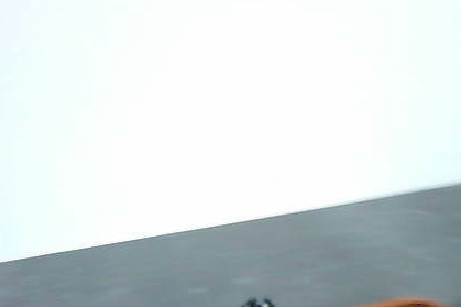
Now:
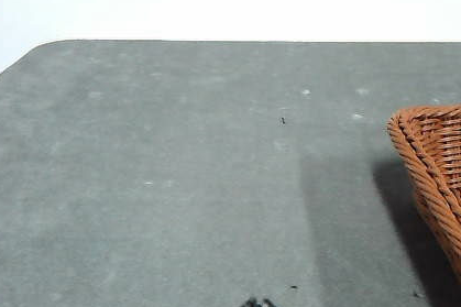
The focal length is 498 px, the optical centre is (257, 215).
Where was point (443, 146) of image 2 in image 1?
out of view
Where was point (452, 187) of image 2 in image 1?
out of view
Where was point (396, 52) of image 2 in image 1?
[258, 225]
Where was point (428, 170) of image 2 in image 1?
out of view
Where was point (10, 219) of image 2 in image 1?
out of view
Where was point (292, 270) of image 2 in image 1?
out of view
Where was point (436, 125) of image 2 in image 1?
out of view
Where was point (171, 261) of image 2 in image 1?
out of view
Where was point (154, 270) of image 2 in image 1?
out of view
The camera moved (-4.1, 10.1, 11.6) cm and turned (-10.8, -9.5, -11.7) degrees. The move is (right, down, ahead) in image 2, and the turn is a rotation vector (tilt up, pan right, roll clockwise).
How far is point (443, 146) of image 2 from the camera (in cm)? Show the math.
In image 1: out of view, so can't triangulate
Depth by eye ≈ 37.5 cm
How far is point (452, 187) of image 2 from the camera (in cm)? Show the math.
In image 1: out of view, so can't triangulate
Depth by eye ≈ 38.0 cm
